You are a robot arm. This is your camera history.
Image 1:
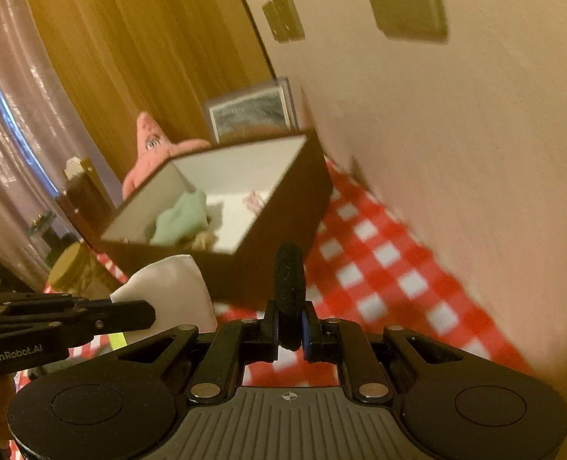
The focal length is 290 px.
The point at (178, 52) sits 0.571 m from the camera.
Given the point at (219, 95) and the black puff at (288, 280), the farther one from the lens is the point at (219, 95).
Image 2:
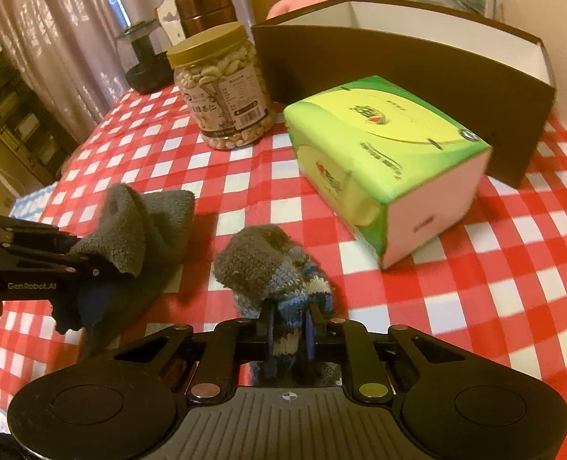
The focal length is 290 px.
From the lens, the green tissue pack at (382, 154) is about 0.152 m away.
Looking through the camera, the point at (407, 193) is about 0.138 m away.
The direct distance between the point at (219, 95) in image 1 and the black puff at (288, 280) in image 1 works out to 0.667 m.
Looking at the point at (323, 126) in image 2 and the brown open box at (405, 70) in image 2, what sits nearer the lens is the point at (323, 126) in image 2.
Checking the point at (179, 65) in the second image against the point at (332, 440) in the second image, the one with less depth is the point at (332, 440) in the second image.
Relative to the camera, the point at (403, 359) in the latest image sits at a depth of 0.074 m.
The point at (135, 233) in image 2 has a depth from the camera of 0.185 m.
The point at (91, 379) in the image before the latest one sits 0.054 m from the camera.
